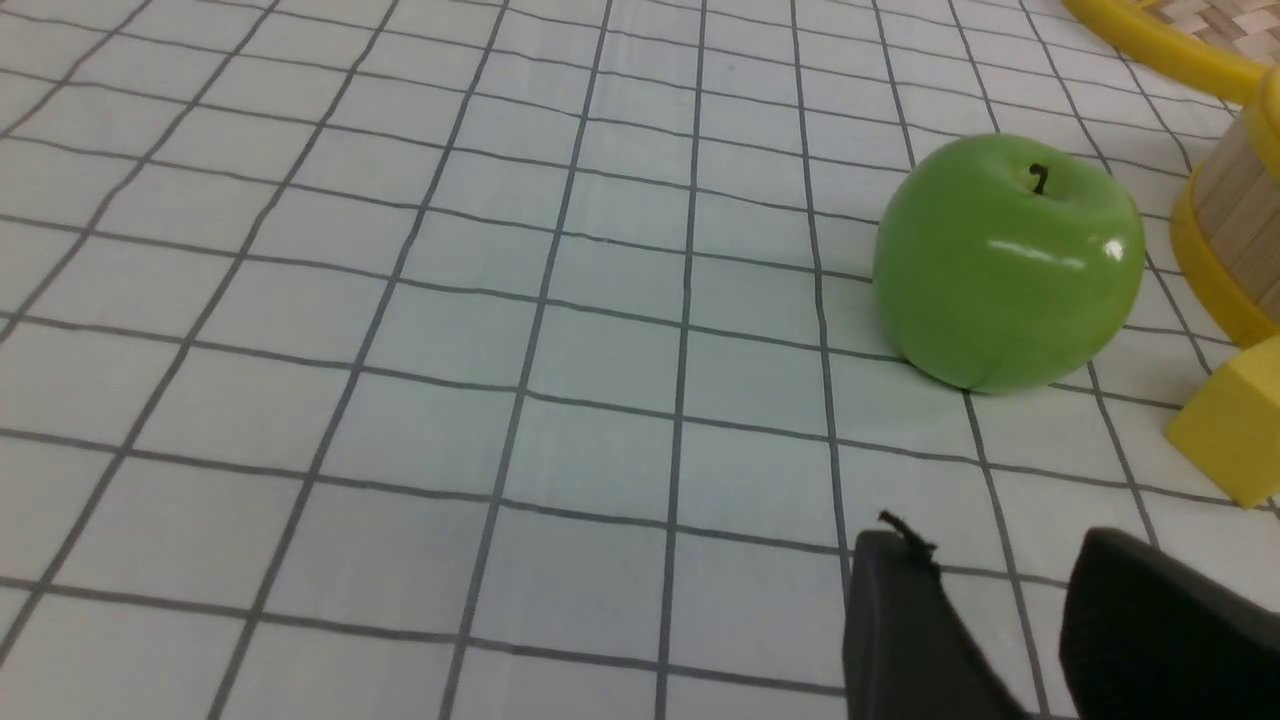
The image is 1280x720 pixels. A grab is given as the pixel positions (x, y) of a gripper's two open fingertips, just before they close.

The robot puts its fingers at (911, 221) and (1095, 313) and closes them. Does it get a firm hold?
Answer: No

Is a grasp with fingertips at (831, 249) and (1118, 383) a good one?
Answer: No

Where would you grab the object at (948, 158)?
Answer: [[869, 209], [1140, 332]]

